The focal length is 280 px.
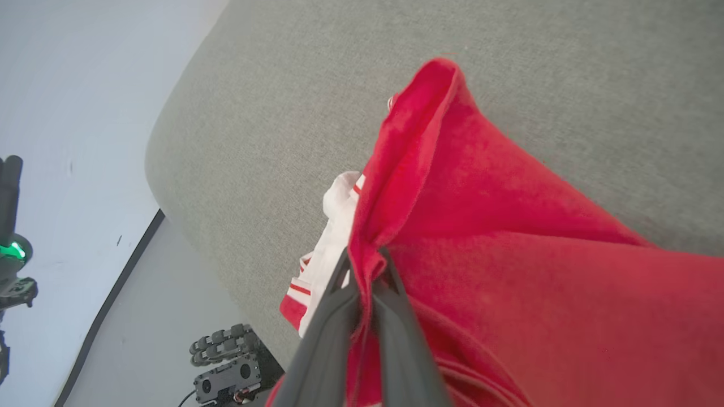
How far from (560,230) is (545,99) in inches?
3.37

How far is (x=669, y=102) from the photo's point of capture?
0.151 metres

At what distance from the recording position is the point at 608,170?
0.508 ft

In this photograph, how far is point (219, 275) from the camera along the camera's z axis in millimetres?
288

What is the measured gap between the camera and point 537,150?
0.564ft

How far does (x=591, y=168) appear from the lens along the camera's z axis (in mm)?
158

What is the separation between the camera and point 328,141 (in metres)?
0.247

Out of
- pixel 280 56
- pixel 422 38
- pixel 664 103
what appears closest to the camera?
pixel 664 103

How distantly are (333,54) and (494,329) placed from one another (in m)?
0.266

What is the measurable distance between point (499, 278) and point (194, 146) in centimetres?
36.4

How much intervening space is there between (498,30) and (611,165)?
0.415ft

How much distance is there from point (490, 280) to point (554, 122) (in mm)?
106

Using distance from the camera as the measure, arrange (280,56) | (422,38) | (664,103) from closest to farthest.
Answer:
1. (664,103)
2. (422,38)
3. (280,56)

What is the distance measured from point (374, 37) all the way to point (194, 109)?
0.262m

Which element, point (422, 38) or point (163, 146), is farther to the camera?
point (163, 146)

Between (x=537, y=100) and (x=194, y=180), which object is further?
(x=194, y=180)

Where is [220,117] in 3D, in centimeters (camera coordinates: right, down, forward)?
(-16.9, -10.3, 33.5)

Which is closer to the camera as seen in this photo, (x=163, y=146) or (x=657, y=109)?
(x=657, y=109)

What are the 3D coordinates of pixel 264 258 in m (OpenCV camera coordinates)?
(-0.089, 0.052, 0.260)

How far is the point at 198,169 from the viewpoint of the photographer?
1.105ft

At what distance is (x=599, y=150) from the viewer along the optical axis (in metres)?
0.159

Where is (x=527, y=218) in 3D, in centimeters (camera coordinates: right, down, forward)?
(9.9, 0.9, 16.4)

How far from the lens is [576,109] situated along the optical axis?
0.555 feet
